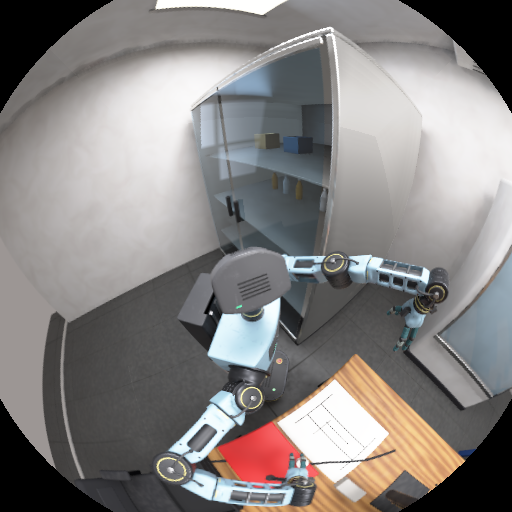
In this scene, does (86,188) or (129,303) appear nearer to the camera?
(86,188)

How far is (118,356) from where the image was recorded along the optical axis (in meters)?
1.41

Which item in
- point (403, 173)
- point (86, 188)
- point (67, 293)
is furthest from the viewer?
point (67, 293)

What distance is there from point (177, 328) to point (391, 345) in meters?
2.36

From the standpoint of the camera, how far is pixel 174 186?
6.208 feet

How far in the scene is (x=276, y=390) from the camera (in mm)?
1039

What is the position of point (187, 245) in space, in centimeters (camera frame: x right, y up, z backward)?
(-100.0, 15.3, -244.4)

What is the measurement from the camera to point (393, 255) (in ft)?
6.41

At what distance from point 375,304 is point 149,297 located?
9.610 feet

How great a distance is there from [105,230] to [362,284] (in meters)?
3.13

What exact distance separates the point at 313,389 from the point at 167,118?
10.114 feet

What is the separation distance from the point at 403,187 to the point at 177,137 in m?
2.35

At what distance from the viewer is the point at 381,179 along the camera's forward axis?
72.4 cm

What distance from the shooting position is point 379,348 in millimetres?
1323

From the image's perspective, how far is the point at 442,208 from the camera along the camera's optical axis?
109.7 cm

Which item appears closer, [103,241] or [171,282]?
[103,241]

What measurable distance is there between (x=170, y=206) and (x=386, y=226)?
7.746 feet

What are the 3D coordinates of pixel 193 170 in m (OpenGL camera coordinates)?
(-0.772, 1.056, -1.913)

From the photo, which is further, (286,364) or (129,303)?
(129,303)

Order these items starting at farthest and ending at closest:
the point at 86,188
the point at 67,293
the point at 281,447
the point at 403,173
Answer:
1. the point at 67,293
2. the point at 86,188
3. the point at 403,173
4. the point at 281,447

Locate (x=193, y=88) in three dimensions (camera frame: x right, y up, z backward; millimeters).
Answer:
(-715, 1917, -1278)

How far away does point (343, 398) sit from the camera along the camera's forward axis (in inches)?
22.05

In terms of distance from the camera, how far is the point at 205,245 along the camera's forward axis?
2.62 m
